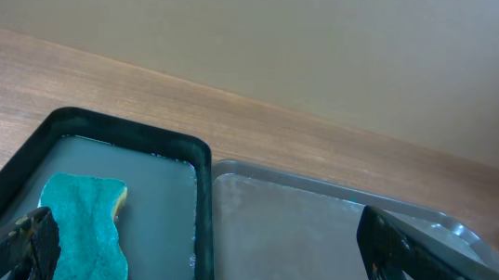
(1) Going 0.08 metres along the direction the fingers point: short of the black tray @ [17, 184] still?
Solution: yes
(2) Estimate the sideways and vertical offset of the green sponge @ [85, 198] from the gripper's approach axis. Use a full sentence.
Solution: In the gripper's own frame, pointing the fingers straight at the green sponge @ [85, 198] calls for a shift of 0.106 metres to the left and 0.106 metres down.
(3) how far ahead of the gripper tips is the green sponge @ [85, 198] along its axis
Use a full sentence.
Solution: Along the gripper's pointing direction, the green sponge @ [85, 198] lies ahead of the fingertips by 0.131 metres.
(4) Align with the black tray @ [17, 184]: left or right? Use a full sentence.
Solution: For alignment with the black tray @ [17, 184], the direction of travel is left.
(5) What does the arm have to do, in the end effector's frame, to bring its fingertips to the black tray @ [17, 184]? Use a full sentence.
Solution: Measured from the fingertips in the gripper's own frame, the black tray @ [17, 184] lies 0.174 metres to the left, 0.104 metres down and 0.147 metres forward.
